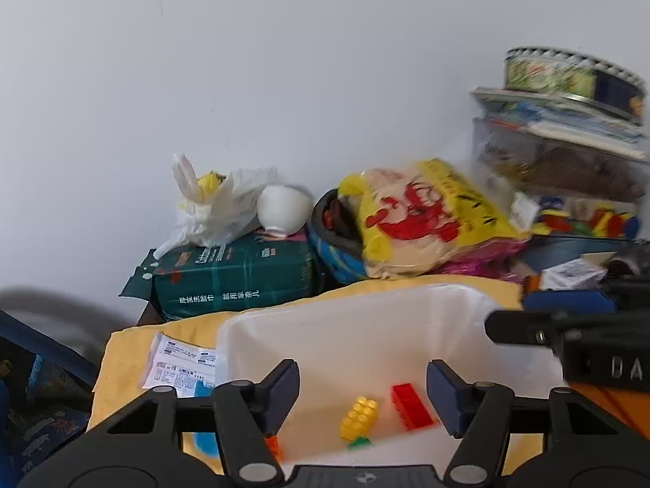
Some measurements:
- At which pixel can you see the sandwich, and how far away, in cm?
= sandwich not found
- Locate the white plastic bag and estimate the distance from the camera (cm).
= (215, 204), 50.7 cm
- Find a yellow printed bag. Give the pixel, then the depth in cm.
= (425, 219), 49.0 cm
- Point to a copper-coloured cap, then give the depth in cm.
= no copper-coloured cap visible
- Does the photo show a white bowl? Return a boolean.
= true
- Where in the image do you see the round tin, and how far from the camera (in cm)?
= (573, 75), 36.8 cm
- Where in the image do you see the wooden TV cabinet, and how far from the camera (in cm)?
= not in this picture
